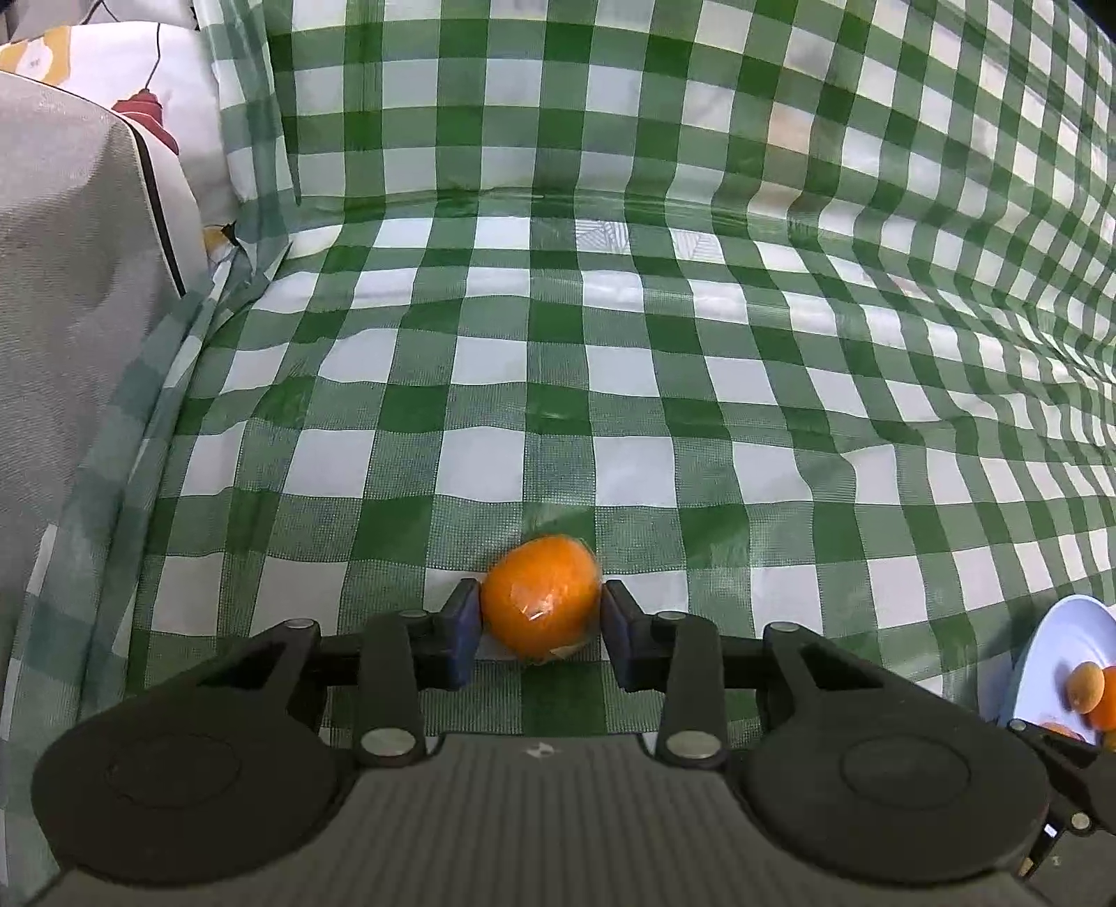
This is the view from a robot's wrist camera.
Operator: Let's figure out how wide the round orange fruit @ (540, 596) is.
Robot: 36 mm
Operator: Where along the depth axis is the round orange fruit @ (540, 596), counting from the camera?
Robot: 135 mm
